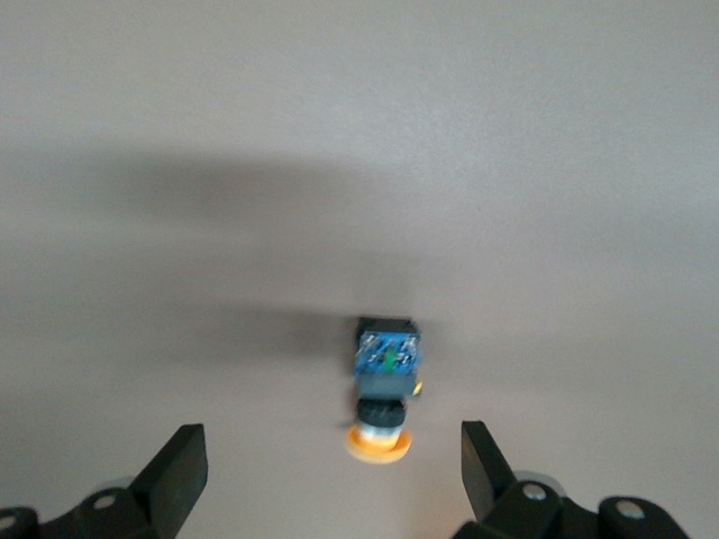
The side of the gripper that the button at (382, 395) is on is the right.
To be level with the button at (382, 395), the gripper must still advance 79 millimetres.
